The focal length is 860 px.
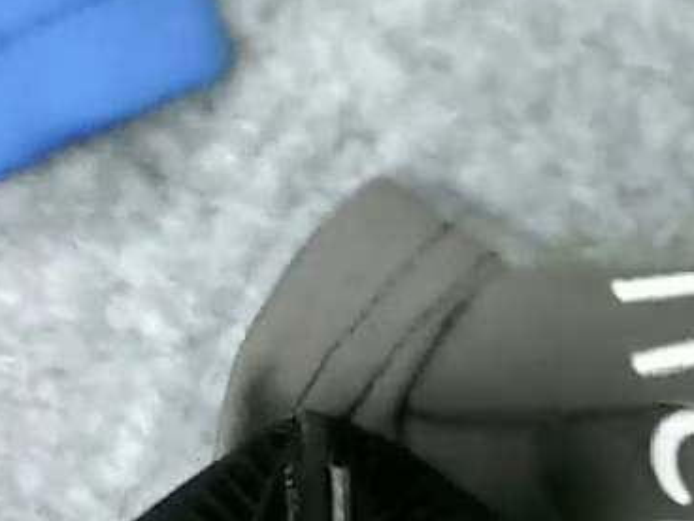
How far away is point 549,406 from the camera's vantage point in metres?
0.14

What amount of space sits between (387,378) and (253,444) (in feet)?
0.08

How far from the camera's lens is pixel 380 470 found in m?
0.11

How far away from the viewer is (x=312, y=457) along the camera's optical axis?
125 mm

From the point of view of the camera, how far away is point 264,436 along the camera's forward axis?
0.405 ft

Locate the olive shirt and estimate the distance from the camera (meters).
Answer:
(587,387), 0.134 meters

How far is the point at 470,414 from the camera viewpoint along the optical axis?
135 mm

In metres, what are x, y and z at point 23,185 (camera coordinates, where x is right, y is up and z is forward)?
(-0.049, 0.011, 0.133)

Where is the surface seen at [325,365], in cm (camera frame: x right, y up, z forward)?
(-0.3, -1.6, 13.2)

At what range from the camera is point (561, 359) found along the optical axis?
133mm

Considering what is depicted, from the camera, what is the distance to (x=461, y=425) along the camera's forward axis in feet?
0.45

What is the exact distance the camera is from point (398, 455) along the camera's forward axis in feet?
0.39
